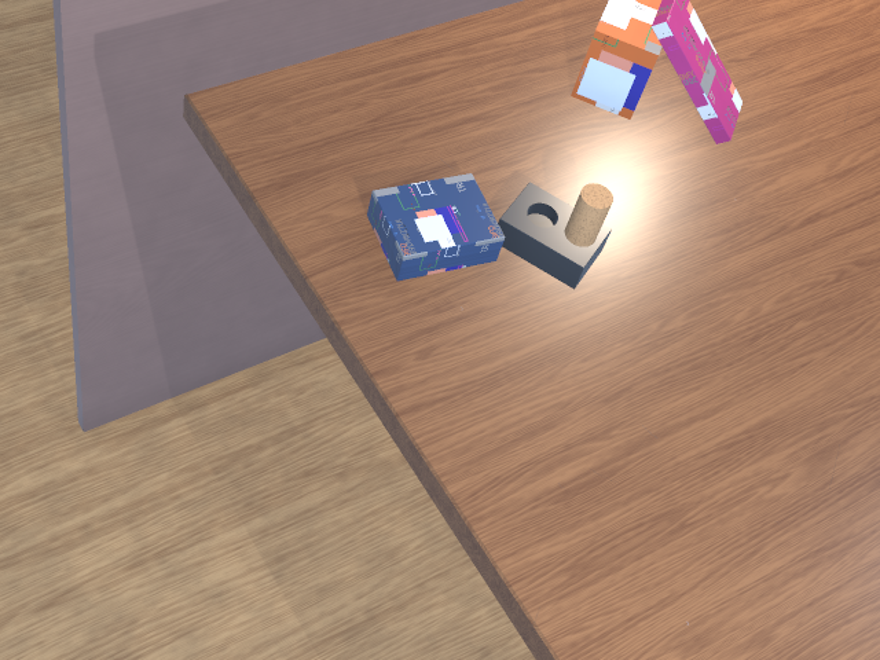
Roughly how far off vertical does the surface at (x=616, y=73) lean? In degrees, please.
0
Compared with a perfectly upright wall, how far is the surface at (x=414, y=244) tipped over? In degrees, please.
90
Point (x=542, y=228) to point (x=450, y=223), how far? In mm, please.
77
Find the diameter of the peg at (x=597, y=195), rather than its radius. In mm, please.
26
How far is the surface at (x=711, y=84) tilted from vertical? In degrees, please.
45
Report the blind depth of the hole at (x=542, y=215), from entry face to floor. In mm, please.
14
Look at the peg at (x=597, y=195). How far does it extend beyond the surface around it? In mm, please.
47
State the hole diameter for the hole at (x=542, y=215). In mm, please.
26
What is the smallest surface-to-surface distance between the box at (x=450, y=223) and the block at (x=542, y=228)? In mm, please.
5
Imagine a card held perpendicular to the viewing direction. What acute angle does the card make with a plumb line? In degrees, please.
53
